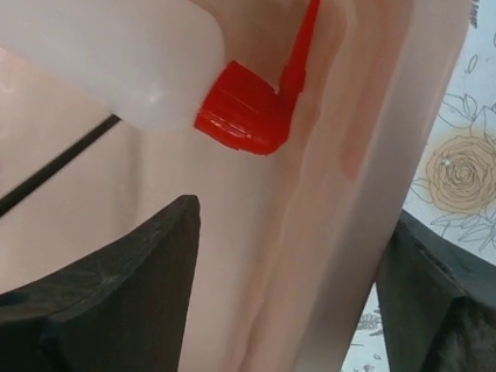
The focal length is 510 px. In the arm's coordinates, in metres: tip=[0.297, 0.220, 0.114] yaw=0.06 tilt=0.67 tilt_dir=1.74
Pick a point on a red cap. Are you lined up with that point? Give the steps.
Red cap: at (245, 112)
Going straight down, the gripper lands at: (304, 138)
Gap right in the image ≈ -0.023 m
Gap up in the image ≈ 0.018 m
Image right, in the arm's axes = (cos(yaw), sin(yaw)) = (cos(0.06), sin(0.06)) = (0.998, 0.060)
Image up, in the arm's axes = (-sin(yaw), cos(yaw)) = (-0.060, 0.998)
Move = gap right * image right + gap up * image up = -0.023 * (0.998, 0.060) + 0.018 * (-0.060, 0.998) = (-0.024, 0.017) m
Target = tip + move = (0.297, 0.220) + (-0.024, 0.017) = (0.273, 0.237) m
Distance to move = sqrt((-0.024)^2 + 0.017^2) = 0.029 m
Lined up (within 0.02 m)? 0.029 >= 0.02, so no
